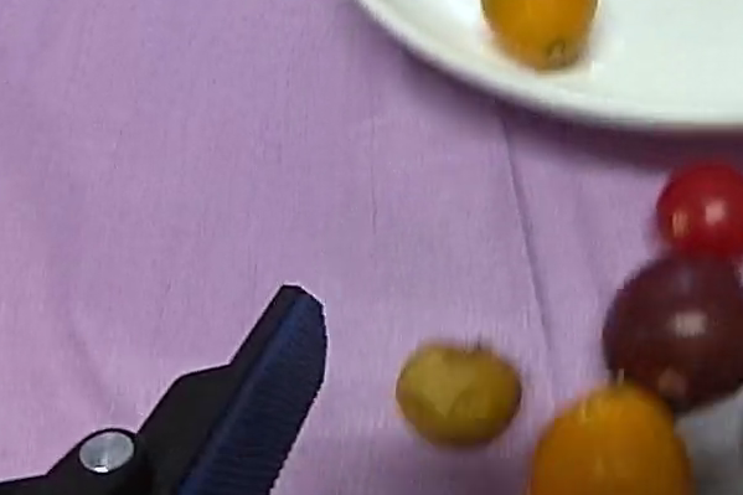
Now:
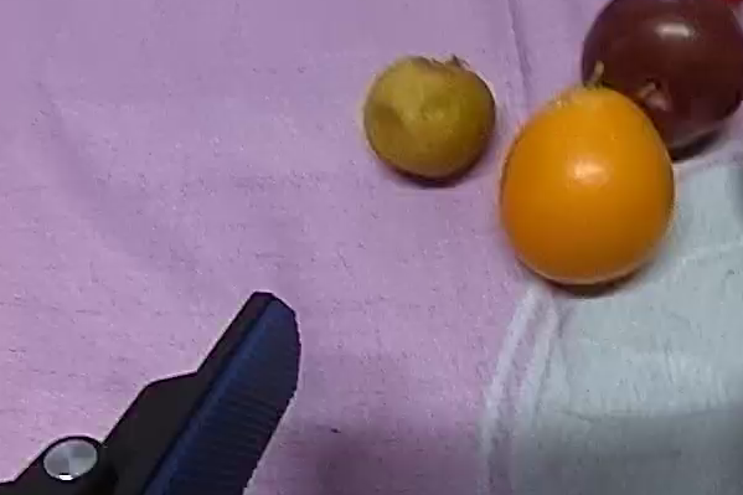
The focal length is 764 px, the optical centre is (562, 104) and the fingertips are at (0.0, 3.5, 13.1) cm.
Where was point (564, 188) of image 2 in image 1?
[589, 484]
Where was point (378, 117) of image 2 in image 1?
[412, 404]
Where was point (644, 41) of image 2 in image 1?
[662, 337]
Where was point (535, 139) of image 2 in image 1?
[561, 440]
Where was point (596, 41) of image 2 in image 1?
[614, 329]
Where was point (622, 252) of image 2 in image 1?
out of view
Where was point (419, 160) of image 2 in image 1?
[452, 434]
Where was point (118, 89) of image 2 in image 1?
[150, 337]
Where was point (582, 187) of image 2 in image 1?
[605, 484]
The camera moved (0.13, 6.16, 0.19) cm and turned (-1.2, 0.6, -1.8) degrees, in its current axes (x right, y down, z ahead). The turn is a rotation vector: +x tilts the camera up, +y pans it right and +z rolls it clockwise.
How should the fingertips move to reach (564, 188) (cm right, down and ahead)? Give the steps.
In image 1: (589, 484)
Lens distortion: too large to triangulate
Estimated depth ≈ 14.1 cm
Right of the camera = (x - centre x) × depth / focal length = (564 - 562) × 14.1 / 764 = 0.0 cm
Down from the camera = (y - centre y) × depth / focal length = (188 - 104) × 14.1 / 764 = 1.6 cm
Offset = (right, down, depth) - fingertips = (0.0, 1.6, 14.1) - (0.0, 3.5, 13.1) = (0.0, -1.9, 1.0) cm
If I closed now, would that point be between the fingertips? no
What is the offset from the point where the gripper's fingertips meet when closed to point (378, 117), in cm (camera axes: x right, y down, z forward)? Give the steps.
In image 1: (412, 404)
Lens distortion: too large to triangulate
Estimated depth ≈ 16.3 cm
Right of the camera = (x - centre x) × depth / focal length = (378 - 562) × 16.3 / 764 = -3.9 cm
Down from the camera = (y - centre y) × depth / focal length = (117 - 104) × 16.3 / 764 = 0.3 cm
Offset = (right, down, depth) - fingertips = (-3.9, 0.3, 16.3) - (0.0, 3.5, 13.1) = (-3.9, -3.2, 3.2) cm
If I closed now, would that point be between the fingertips? no
